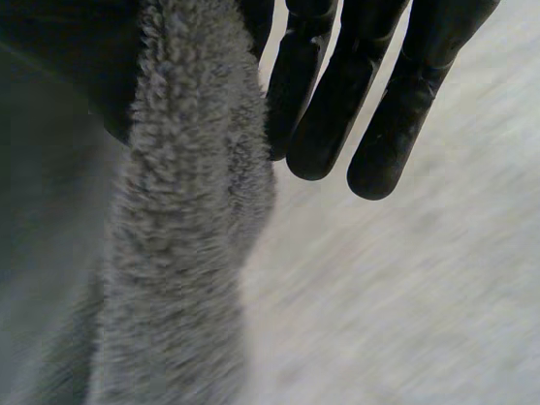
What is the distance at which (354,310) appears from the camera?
59.7 cm

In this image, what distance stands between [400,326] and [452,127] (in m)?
0.311

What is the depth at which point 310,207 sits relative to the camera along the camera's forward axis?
64.3 centimetres

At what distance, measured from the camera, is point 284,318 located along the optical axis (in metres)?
0.629

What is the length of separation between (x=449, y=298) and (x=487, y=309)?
49mm

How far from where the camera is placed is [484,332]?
54.2cm

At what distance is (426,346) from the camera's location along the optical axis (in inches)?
22.06

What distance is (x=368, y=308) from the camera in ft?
1.940

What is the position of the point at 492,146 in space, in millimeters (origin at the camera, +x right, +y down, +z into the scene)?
(330, -83, 572)

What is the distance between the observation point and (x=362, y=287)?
1.965ft

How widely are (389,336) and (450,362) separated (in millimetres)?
85

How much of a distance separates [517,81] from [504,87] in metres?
0.018

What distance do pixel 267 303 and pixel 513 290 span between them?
358 mm

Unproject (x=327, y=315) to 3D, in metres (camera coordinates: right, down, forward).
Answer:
(0.089, 0.177, 0.609)

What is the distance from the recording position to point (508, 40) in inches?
23.06

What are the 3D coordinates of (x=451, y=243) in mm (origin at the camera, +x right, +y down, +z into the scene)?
(265, 60, 570)

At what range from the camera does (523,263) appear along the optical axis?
21.23 inches

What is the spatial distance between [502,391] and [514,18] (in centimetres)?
54.3
